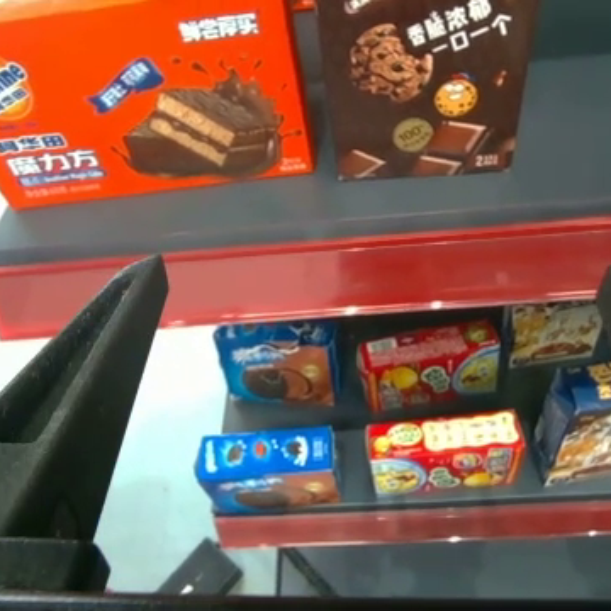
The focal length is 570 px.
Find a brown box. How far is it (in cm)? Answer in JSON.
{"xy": [426, 58], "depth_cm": 23.2}
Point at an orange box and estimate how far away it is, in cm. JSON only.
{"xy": [109, 99], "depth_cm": 25.9}
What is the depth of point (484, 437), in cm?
52.4
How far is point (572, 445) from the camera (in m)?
0.502
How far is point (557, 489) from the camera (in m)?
0.548
